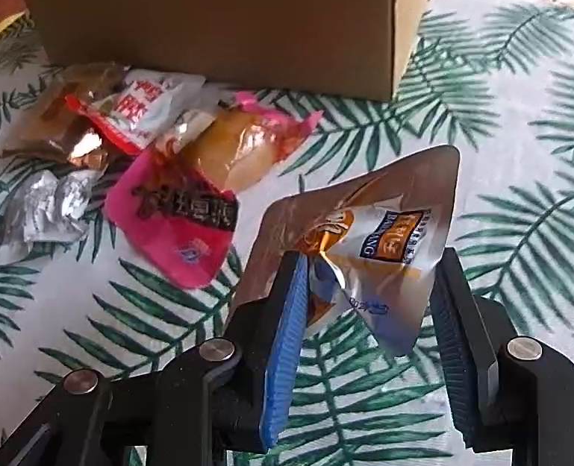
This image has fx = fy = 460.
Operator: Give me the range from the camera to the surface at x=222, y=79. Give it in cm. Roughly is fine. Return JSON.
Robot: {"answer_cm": 29}
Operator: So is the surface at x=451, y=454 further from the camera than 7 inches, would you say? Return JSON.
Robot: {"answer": false}
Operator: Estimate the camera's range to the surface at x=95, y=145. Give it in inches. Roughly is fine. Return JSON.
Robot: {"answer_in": 10}
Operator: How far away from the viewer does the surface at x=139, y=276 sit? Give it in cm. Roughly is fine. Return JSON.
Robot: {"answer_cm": 21}
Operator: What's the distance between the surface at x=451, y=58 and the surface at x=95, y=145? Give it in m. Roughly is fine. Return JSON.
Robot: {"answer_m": 0.23}
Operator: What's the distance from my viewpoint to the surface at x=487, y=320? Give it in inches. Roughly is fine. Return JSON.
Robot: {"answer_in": 3}
